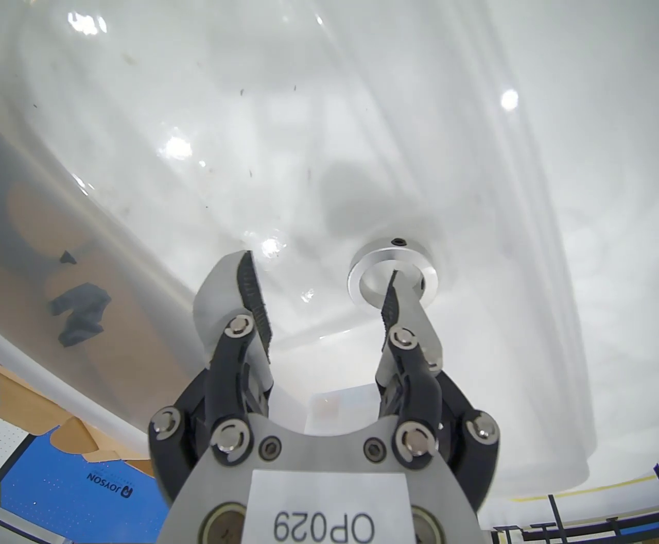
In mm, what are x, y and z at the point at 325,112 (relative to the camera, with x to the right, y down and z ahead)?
(2, -74, 108)

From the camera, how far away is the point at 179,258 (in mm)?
170

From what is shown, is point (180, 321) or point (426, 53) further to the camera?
point (180, 321)

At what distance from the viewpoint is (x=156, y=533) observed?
2005 millimetres

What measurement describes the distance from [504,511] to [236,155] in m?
3.600

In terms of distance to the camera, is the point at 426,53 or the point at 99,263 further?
the point at 99,263

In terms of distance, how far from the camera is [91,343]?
13.1 centimetres

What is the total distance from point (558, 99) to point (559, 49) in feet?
0.059

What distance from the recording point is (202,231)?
15.5 centimetres

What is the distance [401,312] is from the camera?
0.341ft

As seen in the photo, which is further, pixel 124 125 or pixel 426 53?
pixel 124 125

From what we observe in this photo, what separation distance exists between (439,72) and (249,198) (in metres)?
0.104

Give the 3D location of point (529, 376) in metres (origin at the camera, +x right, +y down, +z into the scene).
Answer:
(0.157, 0.073, 0.177)

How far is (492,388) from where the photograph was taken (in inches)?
7.53

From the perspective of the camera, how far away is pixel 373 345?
0.186m

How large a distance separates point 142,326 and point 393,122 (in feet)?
0.604

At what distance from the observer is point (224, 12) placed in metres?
0.093

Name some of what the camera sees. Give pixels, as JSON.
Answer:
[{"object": "ring", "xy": [406, 253]}]
